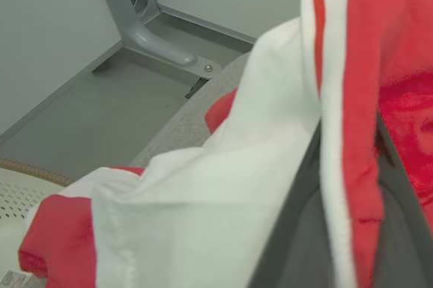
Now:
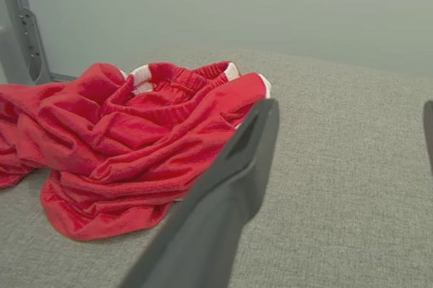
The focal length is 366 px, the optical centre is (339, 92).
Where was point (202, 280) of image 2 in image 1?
on the gripper
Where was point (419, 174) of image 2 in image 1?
out of view
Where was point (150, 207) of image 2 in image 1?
out of view
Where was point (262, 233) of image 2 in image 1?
out of view
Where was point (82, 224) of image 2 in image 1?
out of view
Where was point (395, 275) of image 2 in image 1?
out of view
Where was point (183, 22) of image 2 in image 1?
out of view
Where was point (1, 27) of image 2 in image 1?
out of view
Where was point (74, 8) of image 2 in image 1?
out of view
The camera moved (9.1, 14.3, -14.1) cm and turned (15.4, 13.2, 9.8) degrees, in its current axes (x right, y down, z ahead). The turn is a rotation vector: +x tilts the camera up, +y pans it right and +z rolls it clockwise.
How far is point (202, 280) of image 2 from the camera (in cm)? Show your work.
In image 1: it moves with the camera, so can't triangulate
Depth ~ 6.2 cm
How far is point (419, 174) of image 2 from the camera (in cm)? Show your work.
In image 1: out of view, so can't triangulate
Depth ~ 29.8 cm
